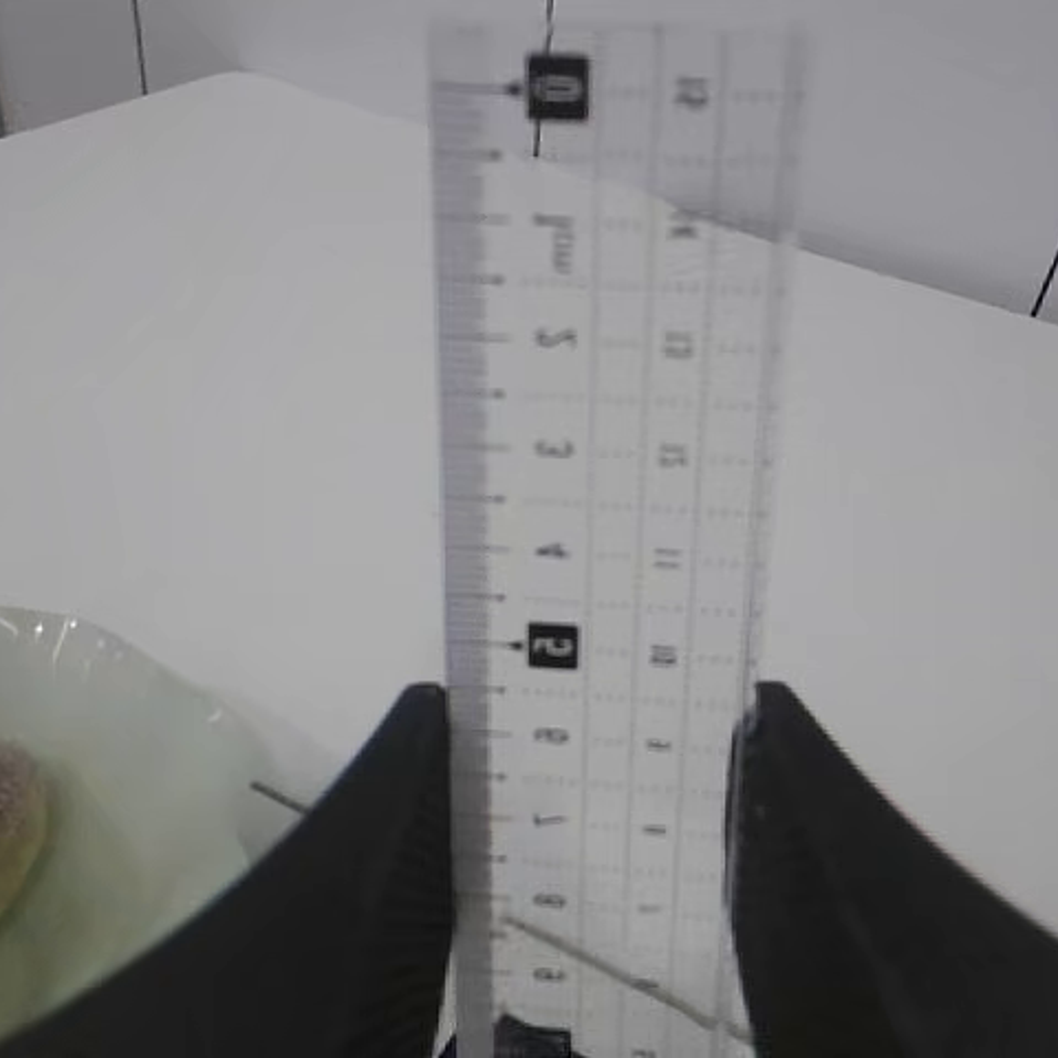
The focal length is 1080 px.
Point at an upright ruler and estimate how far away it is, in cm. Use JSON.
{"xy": [609, 508], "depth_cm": 10.1}
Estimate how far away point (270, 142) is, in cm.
83.2
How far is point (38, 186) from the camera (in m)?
0.72
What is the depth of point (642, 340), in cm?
9.6
